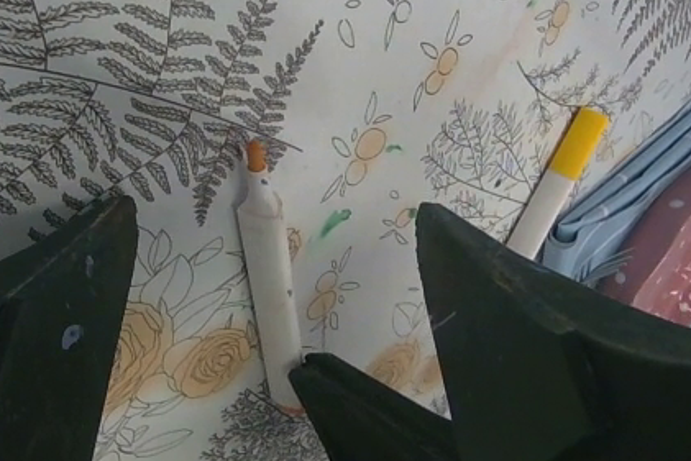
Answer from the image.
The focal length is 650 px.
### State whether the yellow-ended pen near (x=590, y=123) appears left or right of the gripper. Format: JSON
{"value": "right"}

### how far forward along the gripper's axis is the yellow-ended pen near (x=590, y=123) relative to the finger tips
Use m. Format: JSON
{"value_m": 0.098}

